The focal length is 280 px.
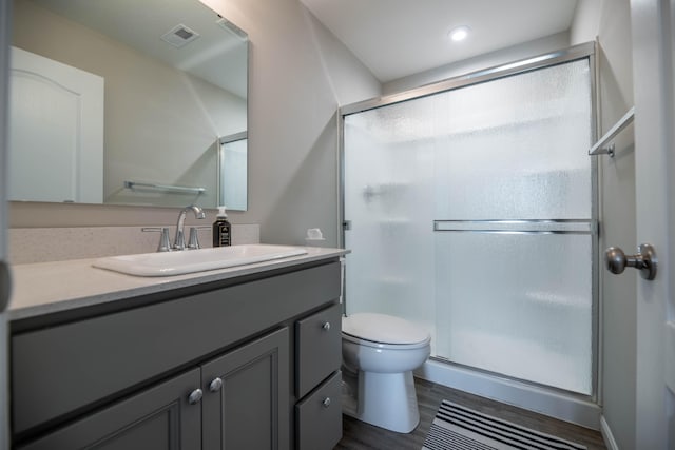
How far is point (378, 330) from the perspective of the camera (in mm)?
1398

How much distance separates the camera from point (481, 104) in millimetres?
1668

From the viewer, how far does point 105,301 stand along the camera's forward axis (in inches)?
19.3

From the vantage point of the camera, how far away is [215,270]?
0.70 meters

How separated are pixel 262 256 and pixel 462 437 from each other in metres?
1.27

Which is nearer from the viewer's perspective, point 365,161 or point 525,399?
point 525,399

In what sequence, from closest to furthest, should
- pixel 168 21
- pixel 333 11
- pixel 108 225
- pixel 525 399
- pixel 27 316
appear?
1. pixel 27 316
2. pixel 108 225
3. pixel 168 21
4. pixel 525 399
5. pixel 333 11

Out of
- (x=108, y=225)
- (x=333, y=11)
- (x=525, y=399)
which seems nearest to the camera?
(x=108, y=225)

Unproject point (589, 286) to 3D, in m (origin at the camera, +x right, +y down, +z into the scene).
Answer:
(1.26, 0.31, 1.39)

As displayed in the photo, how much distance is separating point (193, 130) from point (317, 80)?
1063 mm

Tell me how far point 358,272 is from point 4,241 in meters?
1.94

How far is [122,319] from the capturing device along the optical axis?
1.68 ft

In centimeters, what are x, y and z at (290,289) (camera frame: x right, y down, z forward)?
(-15, 21, 90)

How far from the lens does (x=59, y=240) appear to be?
2.67ft

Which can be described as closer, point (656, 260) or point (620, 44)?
point (656, 260)

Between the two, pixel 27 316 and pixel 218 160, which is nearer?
pixel 27 316

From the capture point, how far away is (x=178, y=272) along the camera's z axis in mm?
637

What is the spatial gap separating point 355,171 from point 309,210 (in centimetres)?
54

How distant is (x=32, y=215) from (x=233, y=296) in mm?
640

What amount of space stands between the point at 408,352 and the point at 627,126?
1.20 metres

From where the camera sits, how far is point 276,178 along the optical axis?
1.59 metres

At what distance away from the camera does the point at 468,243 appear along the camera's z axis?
5.60 ft

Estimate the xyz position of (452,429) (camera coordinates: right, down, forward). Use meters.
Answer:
(0.55, 0.98, 1.34)
